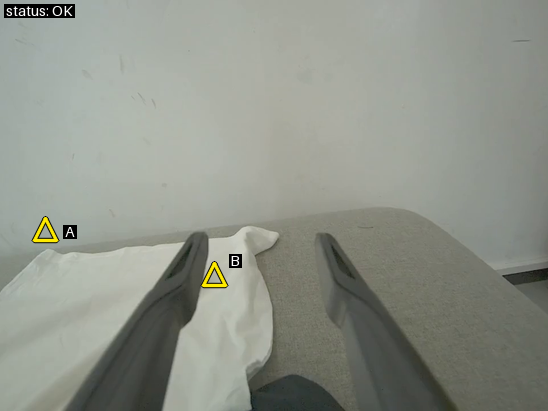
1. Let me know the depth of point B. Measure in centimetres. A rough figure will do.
32 centimetres
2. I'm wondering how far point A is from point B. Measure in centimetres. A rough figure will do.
50 centimetres
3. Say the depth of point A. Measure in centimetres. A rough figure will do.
58 centimetres
